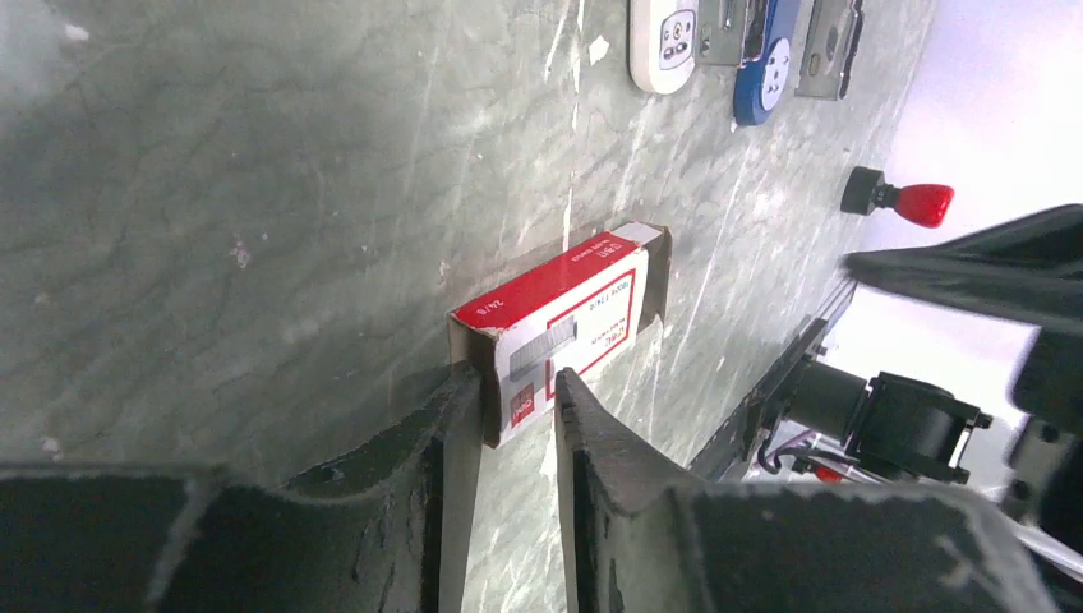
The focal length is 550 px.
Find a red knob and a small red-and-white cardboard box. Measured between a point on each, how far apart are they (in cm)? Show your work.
Red knob: at (922, 201), depth: about 44.7 cm
Small red-and-white cardboard box: at (562, 318), depth: about 14.9 cm
Difference in the image plane: about 32.1 cm
Depth difference = 44.7 - 14.9 = 29.8 cm
Distance = sqrt(difference in the image plane^2 + depth difference^2) = sqrt(32.1^2 + 29.8^2) = 43.8 cm
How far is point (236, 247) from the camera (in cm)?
9.2
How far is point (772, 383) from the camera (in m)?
0.476
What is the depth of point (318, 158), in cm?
9.7
